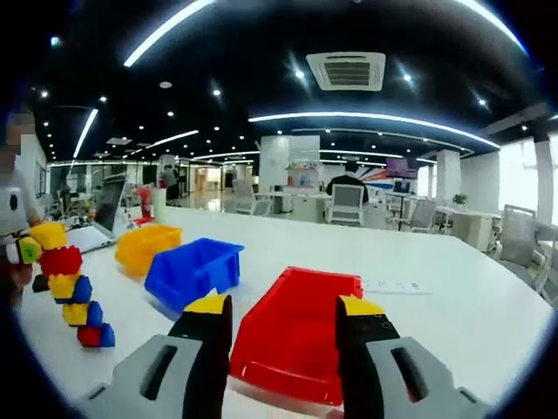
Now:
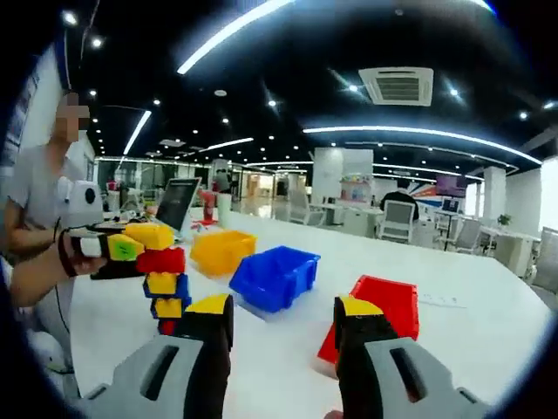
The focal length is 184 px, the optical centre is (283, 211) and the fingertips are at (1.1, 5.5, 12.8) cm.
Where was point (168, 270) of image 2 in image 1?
[64, 271]
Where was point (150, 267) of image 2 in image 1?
[49, 269]
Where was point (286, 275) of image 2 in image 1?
[198, 270]
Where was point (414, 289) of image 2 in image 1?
[357, 280]
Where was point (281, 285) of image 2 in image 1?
[192, 281]
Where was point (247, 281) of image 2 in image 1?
[161, 279]
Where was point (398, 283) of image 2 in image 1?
[335, 274]
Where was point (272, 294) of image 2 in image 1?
[183, 292]
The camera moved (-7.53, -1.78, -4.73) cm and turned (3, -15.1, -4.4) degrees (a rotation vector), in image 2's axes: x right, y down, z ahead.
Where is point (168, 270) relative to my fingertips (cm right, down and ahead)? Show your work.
Same point in image 1: (64, 271)
Lens distortion: too large to triangulate
Estimated depth ≈ 18.0 cm
Right of the camera ≈ -13.6 cm
Down from the camera ≈ 7.1 cm
Offset = (right, down, depth) - fingertips = (-13.6, 7.1, 18.0) - (1.1, 5.5, 12.8) = (-14.7, 1.6, 5.2) cm
Between the fingers? no
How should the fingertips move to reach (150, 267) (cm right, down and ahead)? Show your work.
Same point in image 1: (49, 269)
Lens distortion: too large to triangulate
Estimated depth ≈ 16.8 cm
Right of the camera ≈ -15.7 cm
Down from the camera ≈ 6.7 cm
Offset = (right, down, depth) - fingertips = (-15.7, 6.7, 16.8) - (1.1, 5.5, 12.8) = (-16.8, 1.2, 4.0) cm
Between the fingers? no
